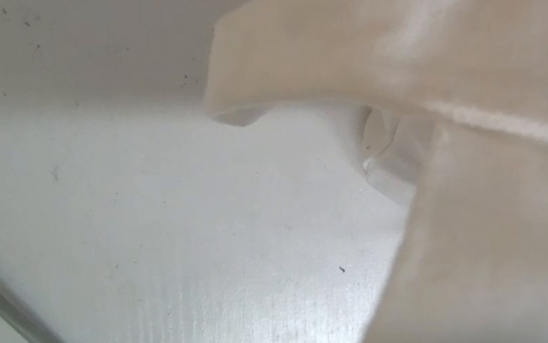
| sensor-to-surface at (110, 339) distance (cm) | 23.9 |
| the surface at (263, 182) ↔ the surface at (58, 183) distance (cm) | 8.4 |
| viewer distance to the surface at (176, 86) (cm) | 22.2 |
| the surface at (274, 286) distance from lens (cm) | 23.2 |
| sensor-to-surface at (372, 247) distance (cm) | 22.7 |
| the surface at (268, 184) distance to camera (cm) | 22.6 |
| the surface at (176, 86) distance from the surface at (110, 339) (cm) | 10.7 |
